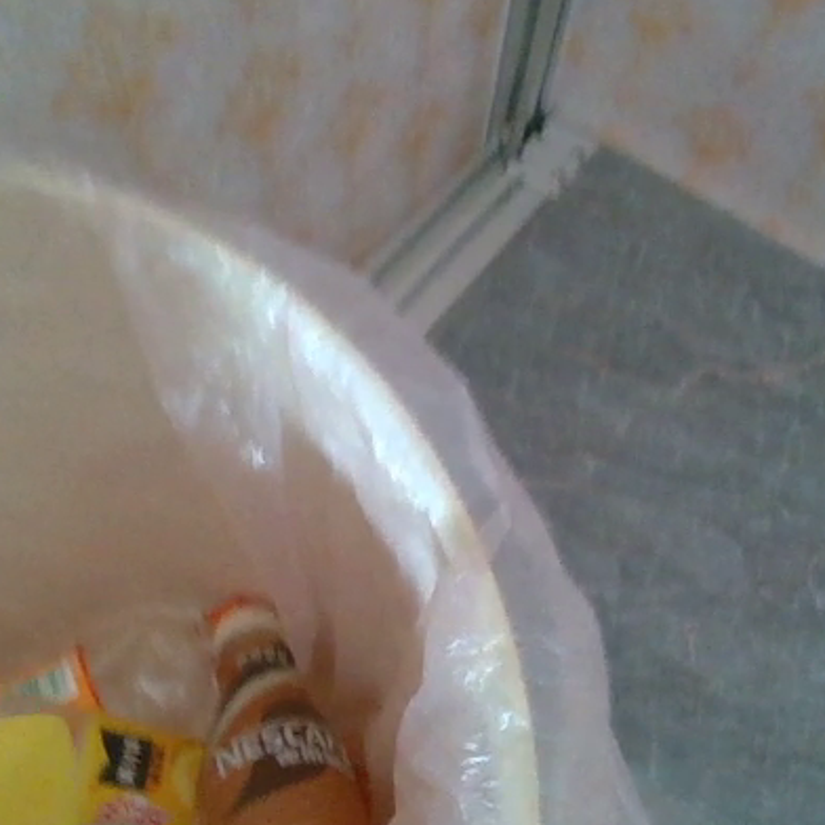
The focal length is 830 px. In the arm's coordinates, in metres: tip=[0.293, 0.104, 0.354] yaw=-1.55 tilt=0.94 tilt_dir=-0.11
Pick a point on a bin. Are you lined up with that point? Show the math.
Bin: at (483, 638)
Going straight down, the gripper lands at: (417, 784)
Offset right in the image ~ 0.008 m
Offset up in the image ~ 0.023 m
Image right, in the arm's axes = (cos(yaw), sin(yaw)) = (cos(-1.55), sin(-1.55)) = (0.021, -1.000)
Image up, in the arm's axes = (-sin(yaw), cos(yaw)) = (1.000, 0.021)
Move = offset right * image right + offset up * image up = 0.008 * (0.021, -1.000) + 0.023 * (1.000, 0.021) = (0.023, -0.008) m
Goal = tip + move = (0.293, 0.104) + (0.023, -0.008) = (0.316, 0.096) m
Length of the move = sqrt(0.023**2 + (-0.008)**2) = 0.024 m
Lined up (within 0.02 m)? 0.024 >= 0.02, so no
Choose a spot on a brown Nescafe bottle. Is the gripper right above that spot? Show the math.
Brown Nescafe bottle: at (285, 773)
Going straight down, the gripper lands at: (417, 784)
Offset right in the image ~ -0.030 m
Offset up in the image ~ 0.009 m
Image right, in the arm's axes = (cos(yaw), sin(yaw)) = (cos(-1.55), sin(-1.55)) = (0.021, -1.000)
Image up, in the arm's axes = (-sin(yaw), cos(yaw)) = (1.000, 0.021)
Move = offset right * image right + offset up * image up = -0.030 * (0.021, -1.000) + 0.009 * (1.000, 0.021) = (0.008, 0.030) m
Goal = tip + move = (0.293, 0.104) + (0.008, 0.030) = (0.301, 0.134) m
Length of the move = sqrt(0.008**2 + 0.030**2) = 0.031 m
Lined up (within 0.02 m)? 0.031 >= 0.02, so no
